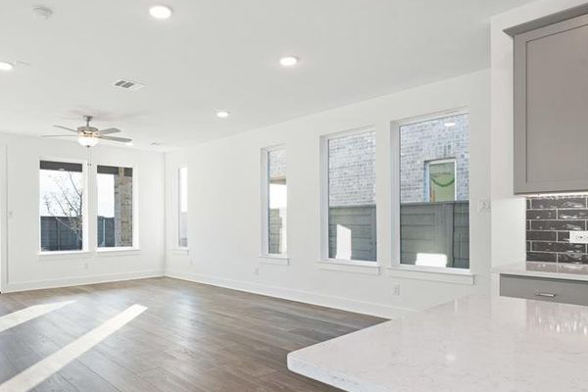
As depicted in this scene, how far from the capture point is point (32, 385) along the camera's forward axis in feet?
9.22

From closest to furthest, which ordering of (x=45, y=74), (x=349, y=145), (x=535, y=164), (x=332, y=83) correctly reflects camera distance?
1. (x=535, y=164)
2. (x=45, y=74)
3. (x=332, y=83)
4. (x=349, y=145)

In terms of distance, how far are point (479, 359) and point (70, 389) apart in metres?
2.84

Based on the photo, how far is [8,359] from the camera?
3333 mm

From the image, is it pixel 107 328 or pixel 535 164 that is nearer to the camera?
pixel 535 164

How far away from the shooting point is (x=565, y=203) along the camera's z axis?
344 centimetres

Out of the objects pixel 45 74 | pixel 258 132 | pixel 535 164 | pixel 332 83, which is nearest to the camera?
pixel 535 164

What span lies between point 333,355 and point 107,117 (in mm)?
5766

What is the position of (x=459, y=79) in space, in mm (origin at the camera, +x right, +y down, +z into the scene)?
(1634, -1160, 4754)

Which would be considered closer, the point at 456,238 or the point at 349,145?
the point at 456,238

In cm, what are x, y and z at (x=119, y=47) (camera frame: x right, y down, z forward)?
(-147, -124, 356)

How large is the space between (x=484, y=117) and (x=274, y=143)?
9.60 ft

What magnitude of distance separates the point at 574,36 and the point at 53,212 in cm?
731

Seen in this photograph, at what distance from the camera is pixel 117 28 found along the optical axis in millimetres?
3228

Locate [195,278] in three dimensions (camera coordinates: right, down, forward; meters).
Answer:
(-1.84, 1.54, 7.85)

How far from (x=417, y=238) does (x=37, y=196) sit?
19.5ft

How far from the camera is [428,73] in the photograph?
4625 mm

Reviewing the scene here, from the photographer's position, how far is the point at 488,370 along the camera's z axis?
2.89 feet

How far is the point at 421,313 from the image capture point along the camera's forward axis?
1382 mm

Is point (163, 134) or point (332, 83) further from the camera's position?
point (163, 134)

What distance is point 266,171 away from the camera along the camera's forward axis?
6.80m

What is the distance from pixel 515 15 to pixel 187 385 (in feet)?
11.4

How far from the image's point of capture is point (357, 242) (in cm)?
565
